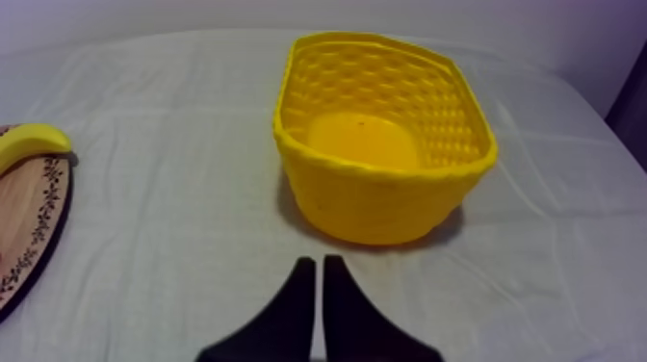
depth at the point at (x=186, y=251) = 28.7 centimeters
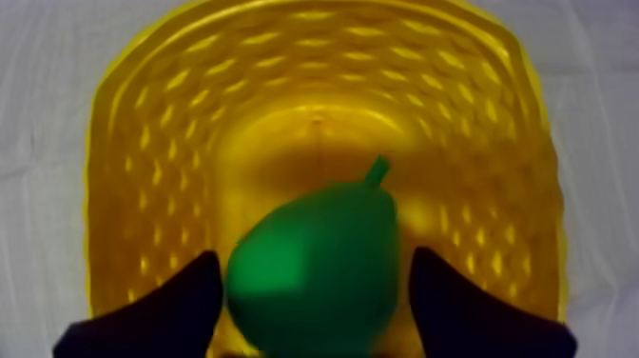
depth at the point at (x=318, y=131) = 22.7 centimeters
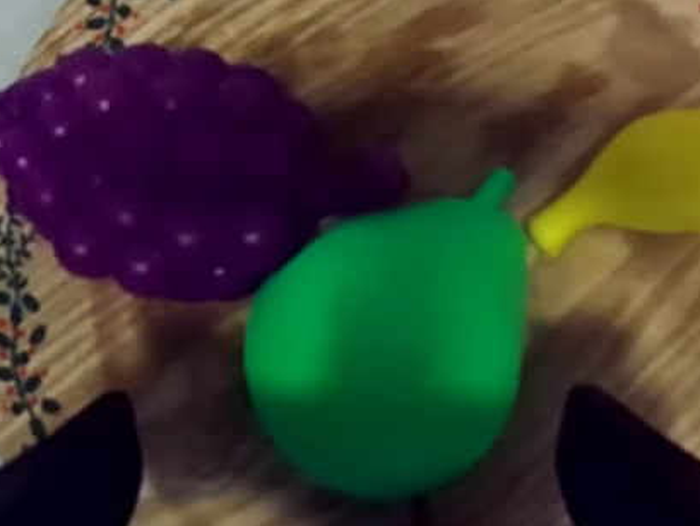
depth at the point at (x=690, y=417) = 17.2 centimeters
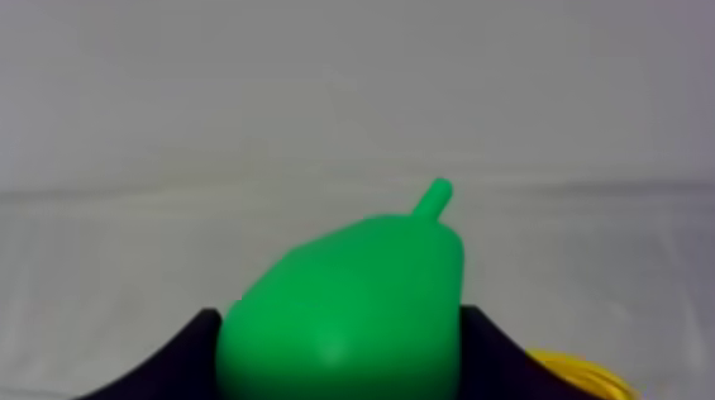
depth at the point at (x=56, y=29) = 34.4 centimeters
